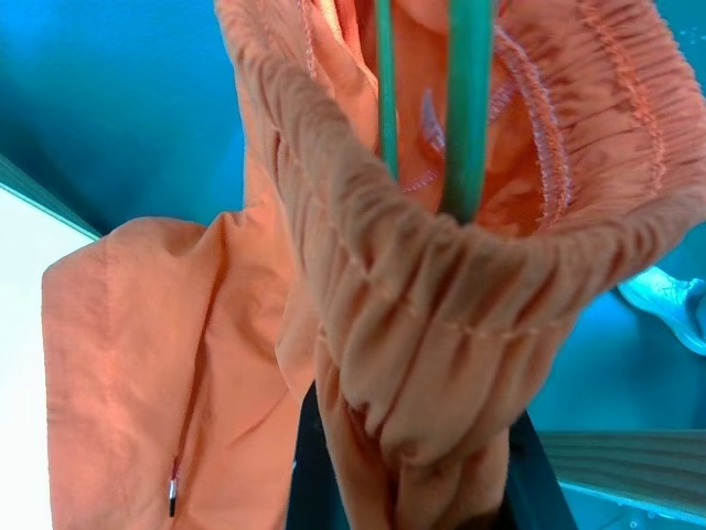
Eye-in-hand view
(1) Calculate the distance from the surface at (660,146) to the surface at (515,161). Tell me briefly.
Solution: They're about 32mm apart.
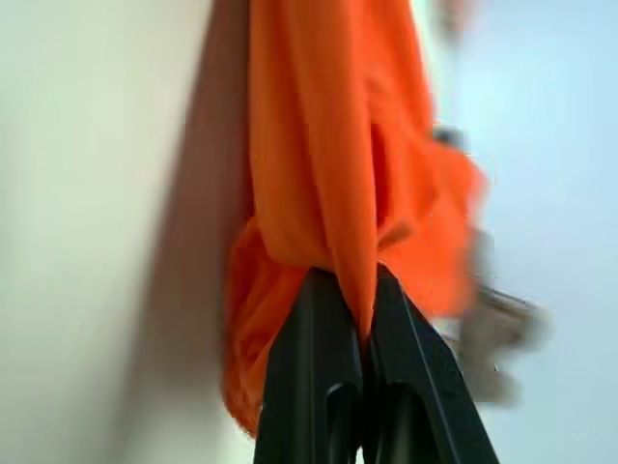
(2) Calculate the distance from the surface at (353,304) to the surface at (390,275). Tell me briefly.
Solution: They're about 10mm apart.
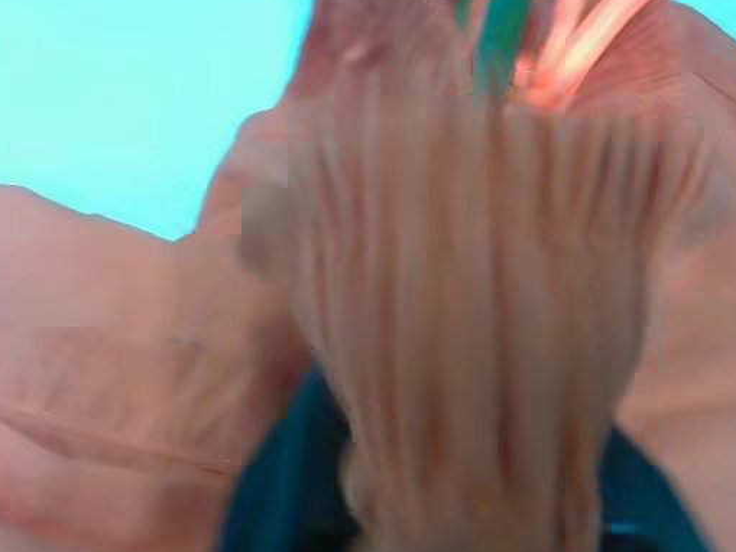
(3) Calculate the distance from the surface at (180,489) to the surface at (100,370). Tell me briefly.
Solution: They're about 25mm apart.
